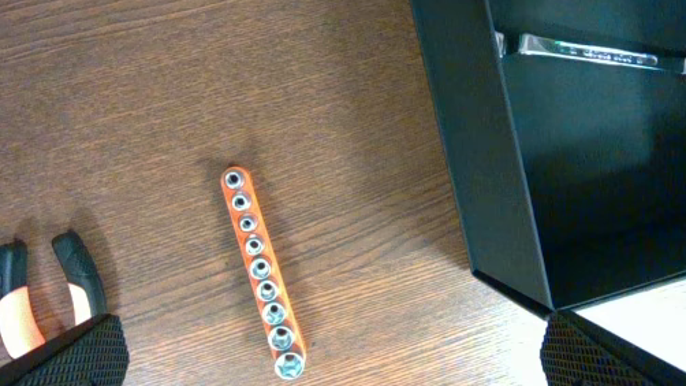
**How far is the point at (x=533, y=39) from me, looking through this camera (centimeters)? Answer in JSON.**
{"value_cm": 25.7}

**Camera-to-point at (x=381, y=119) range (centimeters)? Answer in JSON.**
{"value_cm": 26.3}

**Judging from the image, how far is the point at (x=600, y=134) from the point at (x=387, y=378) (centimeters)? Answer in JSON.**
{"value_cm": 20.0}

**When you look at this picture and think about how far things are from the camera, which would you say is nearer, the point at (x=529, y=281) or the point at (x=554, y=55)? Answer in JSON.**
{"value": "point at (x=529, y=281)"}

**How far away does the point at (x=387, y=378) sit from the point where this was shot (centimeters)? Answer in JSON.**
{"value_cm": 27.3}

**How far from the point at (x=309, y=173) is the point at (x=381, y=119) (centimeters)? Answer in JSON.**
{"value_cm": 5.3}

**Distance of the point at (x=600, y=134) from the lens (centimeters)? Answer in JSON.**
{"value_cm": 27.5}

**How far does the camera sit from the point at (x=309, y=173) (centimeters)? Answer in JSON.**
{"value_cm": 26.1}

